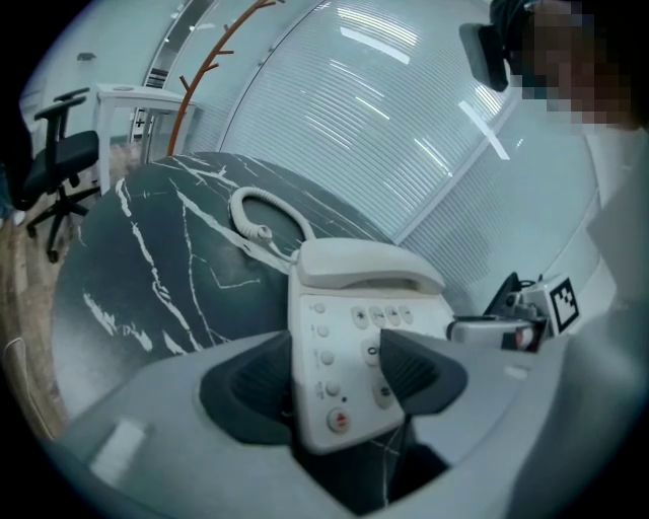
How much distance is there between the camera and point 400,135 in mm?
501

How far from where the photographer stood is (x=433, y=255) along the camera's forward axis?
71.0cm

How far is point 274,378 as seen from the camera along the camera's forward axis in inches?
2.59

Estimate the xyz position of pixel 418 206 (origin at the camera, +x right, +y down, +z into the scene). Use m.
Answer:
(0.419, -0.245, 0.626)

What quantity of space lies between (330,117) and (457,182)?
0.636 m

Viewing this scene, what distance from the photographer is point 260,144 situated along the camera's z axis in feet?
2.007

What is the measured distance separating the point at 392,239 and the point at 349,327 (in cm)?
70.5

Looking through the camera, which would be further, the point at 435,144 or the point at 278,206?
the point at 435,144

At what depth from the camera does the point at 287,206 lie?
24.6 cm

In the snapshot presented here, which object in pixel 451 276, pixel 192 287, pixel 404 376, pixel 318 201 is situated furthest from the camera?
pixel 451 276

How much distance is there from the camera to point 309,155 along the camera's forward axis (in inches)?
23.94

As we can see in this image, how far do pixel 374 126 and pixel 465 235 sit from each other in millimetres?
679

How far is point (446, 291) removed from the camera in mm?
783

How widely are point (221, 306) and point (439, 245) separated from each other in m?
0.879

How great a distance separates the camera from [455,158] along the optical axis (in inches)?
18.97

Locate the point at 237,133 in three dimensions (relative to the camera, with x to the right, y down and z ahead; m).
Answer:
(-0.465, -0.655, 0.593)

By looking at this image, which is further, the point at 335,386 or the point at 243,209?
the point at 243,209
